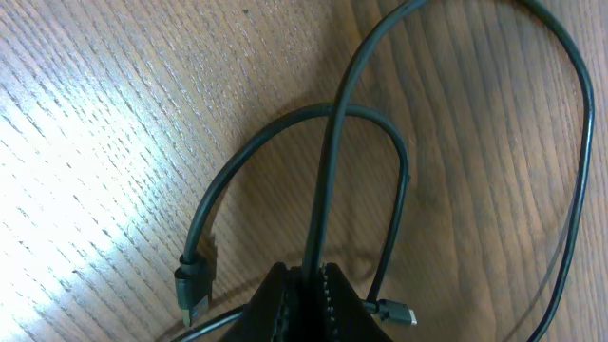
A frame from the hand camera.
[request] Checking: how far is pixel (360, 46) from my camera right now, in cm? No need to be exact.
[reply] Somewhere near 14cm.
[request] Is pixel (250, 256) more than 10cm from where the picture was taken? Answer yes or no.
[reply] yes
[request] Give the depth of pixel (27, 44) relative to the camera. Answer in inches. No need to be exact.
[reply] Estimated at 4in.
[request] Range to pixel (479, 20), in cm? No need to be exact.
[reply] That's 15cm.
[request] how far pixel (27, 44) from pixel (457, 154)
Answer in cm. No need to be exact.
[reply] Around 19cm.
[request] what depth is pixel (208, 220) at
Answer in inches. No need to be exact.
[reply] Maybe 5in.
